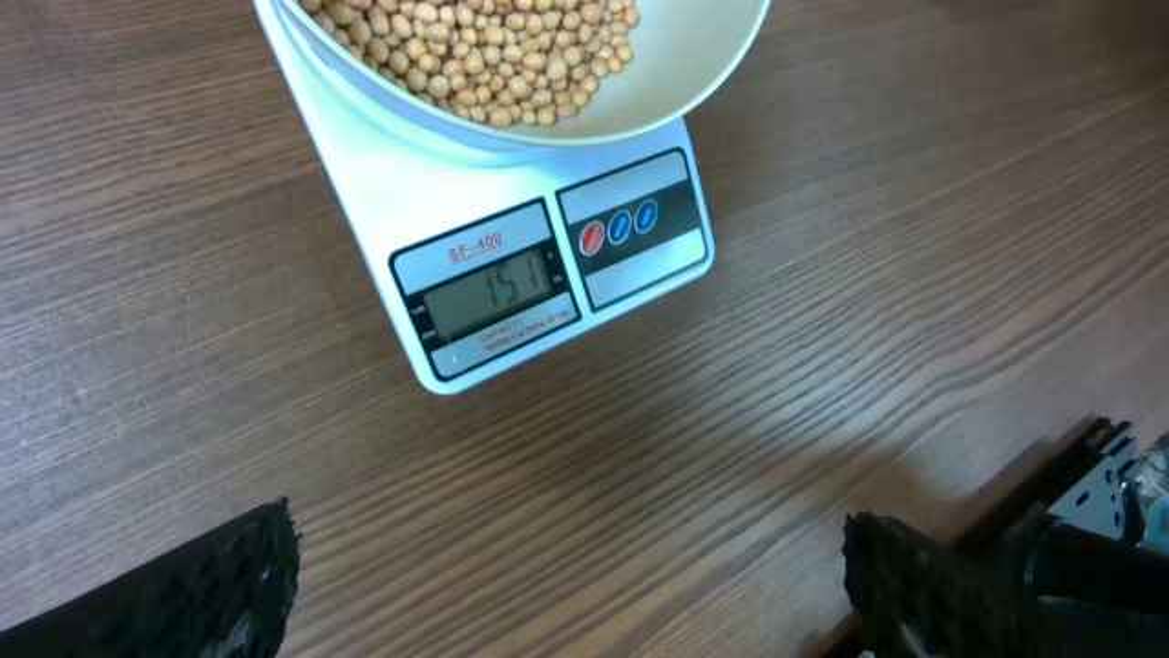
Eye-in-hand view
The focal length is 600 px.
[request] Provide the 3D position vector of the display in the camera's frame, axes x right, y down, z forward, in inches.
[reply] (-1.7, -0.5, 9.5)
